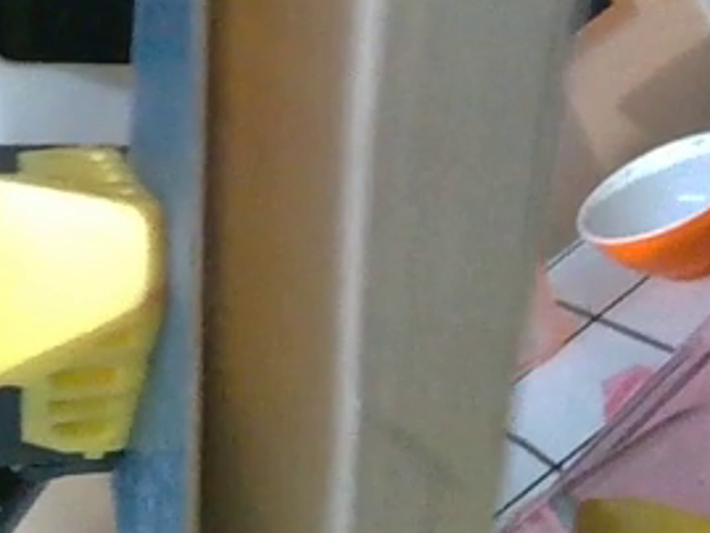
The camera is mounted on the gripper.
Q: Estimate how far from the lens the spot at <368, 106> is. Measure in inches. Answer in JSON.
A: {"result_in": 2.4}
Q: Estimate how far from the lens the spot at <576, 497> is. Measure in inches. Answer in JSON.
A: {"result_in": 18.6}
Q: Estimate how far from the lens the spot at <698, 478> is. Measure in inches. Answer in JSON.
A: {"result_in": 17.7}
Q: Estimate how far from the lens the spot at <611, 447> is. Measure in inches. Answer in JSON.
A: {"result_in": 19.5}
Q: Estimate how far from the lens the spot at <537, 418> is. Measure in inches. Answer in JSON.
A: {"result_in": 25.8}
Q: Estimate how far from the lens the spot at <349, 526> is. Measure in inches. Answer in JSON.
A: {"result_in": 2.8}
